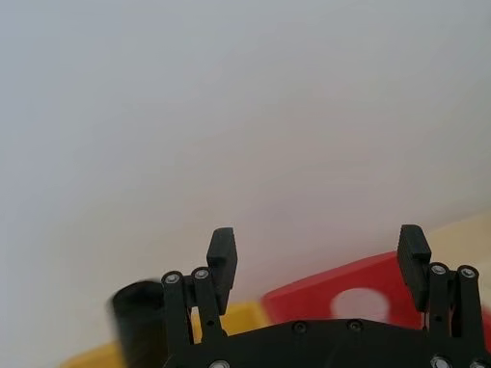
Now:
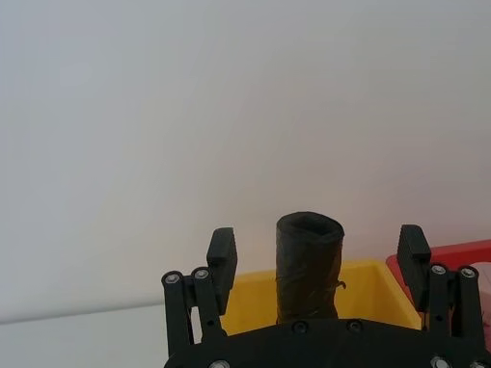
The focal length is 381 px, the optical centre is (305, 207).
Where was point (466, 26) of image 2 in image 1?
[314, 54]
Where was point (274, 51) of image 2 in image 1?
[106, 92]
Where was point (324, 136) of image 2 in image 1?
[180, 176]
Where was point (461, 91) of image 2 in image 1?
[319, 117]
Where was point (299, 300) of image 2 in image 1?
out of view
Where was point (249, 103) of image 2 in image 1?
[85, 150]
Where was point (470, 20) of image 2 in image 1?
[317, 48]
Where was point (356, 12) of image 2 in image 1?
[195, 45]
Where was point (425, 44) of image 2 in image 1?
[275, 74]
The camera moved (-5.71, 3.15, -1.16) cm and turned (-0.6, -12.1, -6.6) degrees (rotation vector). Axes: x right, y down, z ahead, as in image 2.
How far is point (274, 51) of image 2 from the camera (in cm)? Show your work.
In image 1: (106, 92)
Lens distortion: small
Corrected for the turn = (106, 92) rotated by (0.6, 12.1, 6.6) degrees = (212, 81)
Parallax in x = 212 - 274 = -62 px
Pixels from centre = 212 - 305 = -93 px
Depth = (focal length * move right - pixels from centre * move ahead) / parallax = (381 * (-5.71) - (-93) * (-1.16)) / (-62) = (-2175.51 - 107.88) / (-62) = -2283.39 / (-62) = 36.8 cm
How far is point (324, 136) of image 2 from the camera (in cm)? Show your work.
In image 1: (180, 176)
Lens distortion: small
Corrected for the turn = (180, 176) rotated by (0.6, 12.1, 6.6) degrees = (269, 164)
Parallax in x = 269 - 324 = -55 px
Pixels from centre = 269 - 305 = -36 px
Depth = (focal length * move right - pixels from centre * move ahead) / parallax = (381 * (-5.71) - (-36) * (-1.16)) / (-55) = (-2175.51 - 41.76) / (-55) = -2217.27 / (-55) = 40.3 cm
